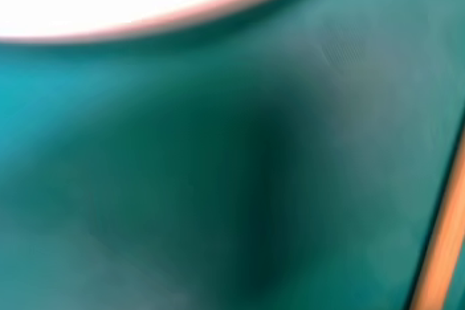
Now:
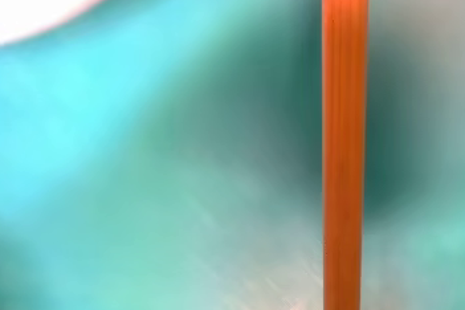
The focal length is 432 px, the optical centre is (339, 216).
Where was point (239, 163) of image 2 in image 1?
[155, 174]
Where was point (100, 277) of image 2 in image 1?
out of view
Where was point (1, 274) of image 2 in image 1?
out of view
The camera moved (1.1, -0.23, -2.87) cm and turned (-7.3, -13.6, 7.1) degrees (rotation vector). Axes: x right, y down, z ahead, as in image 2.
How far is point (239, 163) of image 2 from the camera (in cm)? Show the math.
Same point in image 1: (155, 174)
Lens distortion: small
Corrected for the turn = (155, 174) rotated by (7.3, 13.6, -7.1) degrees = (258, 138)
Parallax in y = 138 − 163 = -25 px
Pixels from centre = 138 − 216 = -78 px
Depth = (focal length × move down − pixels from centre × move ahead) / parallax = (432 × (-0.23) − (-78) × (-2.87)) / (-25) = (-99.36 − 223.86) / (-25) = -323.22 / (-25) = 12.9 cm
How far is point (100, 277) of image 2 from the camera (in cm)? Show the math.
Same point in image 1: out of view, so can't triangulate
Depth by eye ≈ 14.3 cm
